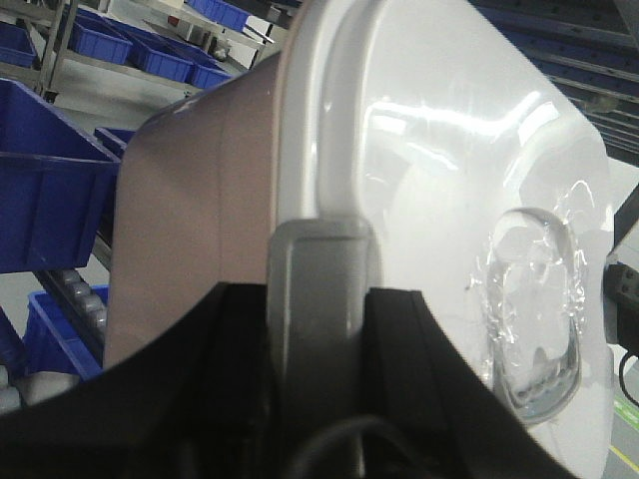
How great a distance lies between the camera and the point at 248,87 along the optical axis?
19.2cm

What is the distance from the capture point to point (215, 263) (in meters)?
0.204

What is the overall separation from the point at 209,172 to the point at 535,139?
13.8 cm

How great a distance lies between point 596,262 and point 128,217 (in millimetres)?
269

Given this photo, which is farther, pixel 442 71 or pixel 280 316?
pixel 442 71

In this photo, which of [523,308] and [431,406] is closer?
[431,406]

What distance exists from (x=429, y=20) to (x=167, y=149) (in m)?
0.134

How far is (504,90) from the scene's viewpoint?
0.192m

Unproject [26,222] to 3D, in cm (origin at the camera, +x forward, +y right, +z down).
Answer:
(63.8, -36.2, 0.7)

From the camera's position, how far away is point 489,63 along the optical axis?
0.595ft

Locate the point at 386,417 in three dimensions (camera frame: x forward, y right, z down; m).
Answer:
(0.071, 0.011, 0.029)

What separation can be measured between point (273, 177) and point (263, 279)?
0.067 meters

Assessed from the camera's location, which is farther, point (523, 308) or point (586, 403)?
point (586, 403)

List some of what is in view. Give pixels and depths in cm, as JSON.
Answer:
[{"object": "white bin", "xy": [439, 150], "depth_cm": 16.4}]

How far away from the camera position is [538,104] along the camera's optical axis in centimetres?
21.5

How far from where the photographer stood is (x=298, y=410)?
0.096m

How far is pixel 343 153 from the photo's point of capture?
0.418ft

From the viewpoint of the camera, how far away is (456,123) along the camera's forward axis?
170 millimetres
